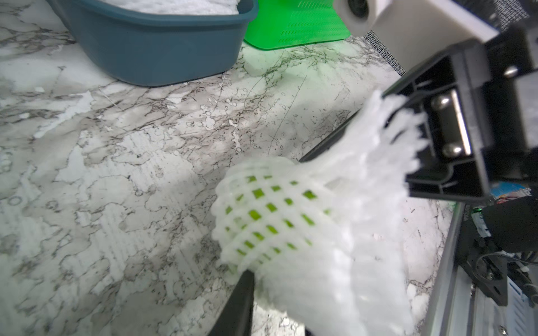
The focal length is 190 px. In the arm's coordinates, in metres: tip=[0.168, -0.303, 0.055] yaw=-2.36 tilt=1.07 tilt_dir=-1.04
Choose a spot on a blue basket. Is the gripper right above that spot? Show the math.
Blue basket: pixel (148, 49)
Where the gripper would land: (247, 282)
Error right in the picture ≈ -0.098 m
Error up in the picture ≈ 0.137 m
Picture right, in the arm's axes = (cos(yaw), sin(yaw)) = (cos(-2.36), sin(-2.36)) = (-0.710, -0.704)
Picture up, in the arm's axes = (-sin(yaw), cos(yaw)) = (0.704, -0.710)
Move = error right × picture right + error up × picture up = -0.098 × (-0.710, -0.704) + 0.137 × (0.704, -0.710) = (0.166, -0.028) m
New position = tip + move = (0.168, -0.303) + (0.166, -0.028) = (0.334, -0.331) m
Length of the move = √(0.166² + (-0.028)²) = 0.168 m
Lined up (within 0.02 m)? 0.168 ≥ 0.02, so no
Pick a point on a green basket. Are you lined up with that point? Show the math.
Green basket: pixel (290, 22)
Where the gripper would land: (247, 282)
Error right in the picture ≈ 0.020 m
Error up in the picture ≈ 0.270 m
Picture right, in the arm's axes = (cos(yaw), sin(yaw)) = (cos(-2.36), sin(-2.36)) = (-0.710, -0.704)
Picture up, in the arm's axes = (-sin(yaw), cos(yaw)) = (0.704, -0.710)
Move = error right × picture right + error up × picture up = 0.020 × (-0.710, -0.704) + 0.270 × (0.704, -0.710) = (0.176, -0.206) m
New position = tip + move = (0.168, -0.303) + (0.176, -0.206) = (0.344, -0.509) m
Length of the move = √(0.176² + (-0.206)²) = 0.271 m
Lined up (within 0.02 m)? 0.271 ≥ 0.02, so no
